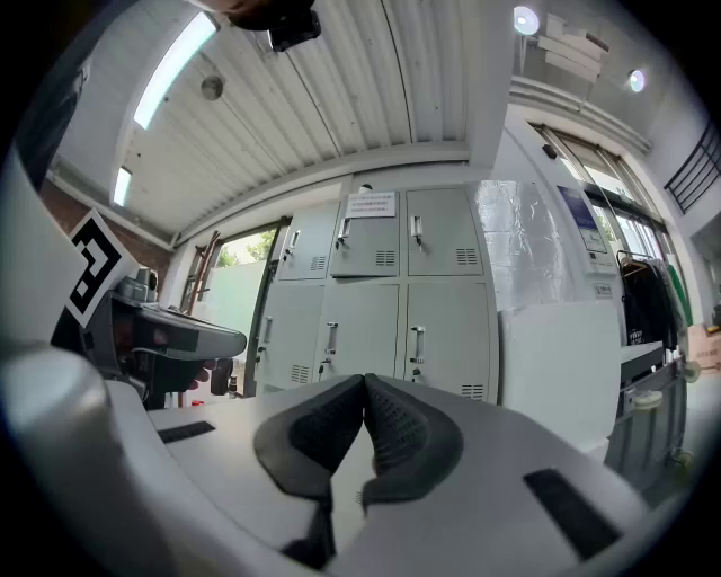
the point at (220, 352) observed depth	12.7 centimetres.
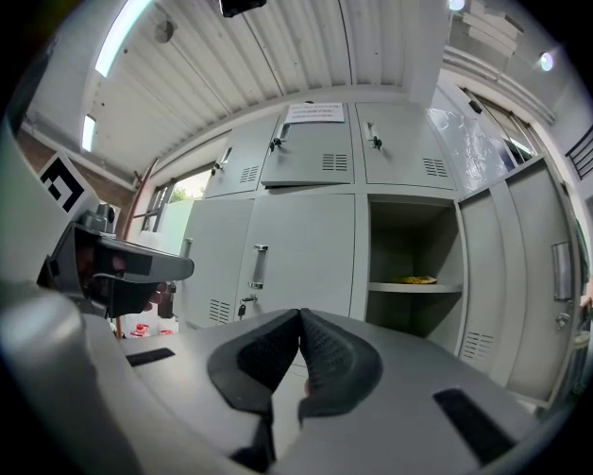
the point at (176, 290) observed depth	38.5 centimetres.
